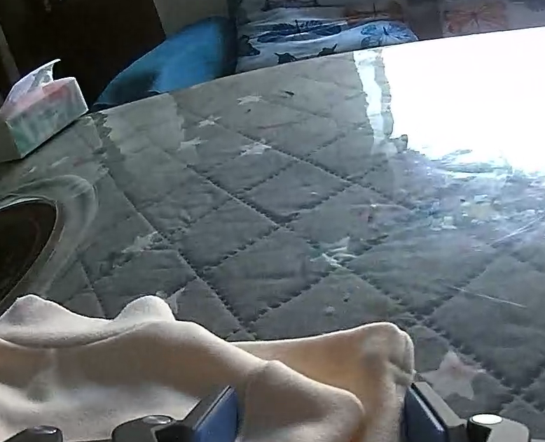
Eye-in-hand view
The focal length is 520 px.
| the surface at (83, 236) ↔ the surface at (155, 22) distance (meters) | 2.05 |
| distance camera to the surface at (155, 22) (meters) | 2.16 |
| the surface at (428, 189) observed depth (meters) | 0.28 |
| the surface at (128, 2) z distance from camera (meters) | 2.29 |
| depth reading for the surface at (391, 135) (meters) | 0.34 |
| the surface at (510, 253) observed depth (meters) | 0.22 |
